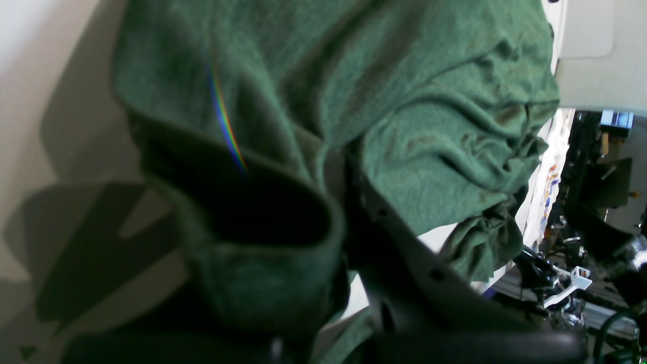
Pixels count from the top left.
the point at (388, 310)/the point at (442, 300) farther from lens: The point at (388, 310)
the point at (413, 261) z-depth: 0.068m
point-to-point distance the point at (416, 319)–the point at (413, 261): 0.013m
the point at (416, 319) depth: 0.063m
est. distance the point at (442, 300) to the point at (388, 310): 0.024m
